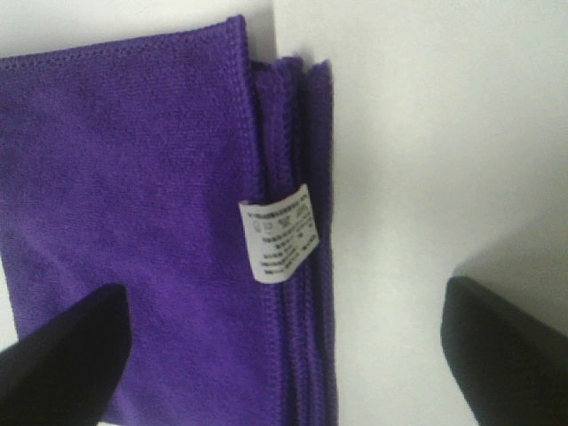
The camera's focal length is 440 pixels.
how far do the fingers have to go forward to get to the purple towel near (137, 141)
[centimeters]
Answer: 4.0
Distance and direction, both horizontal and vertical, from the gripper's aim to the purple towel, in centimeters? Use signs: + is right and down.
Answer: (-4.6, -3.8)
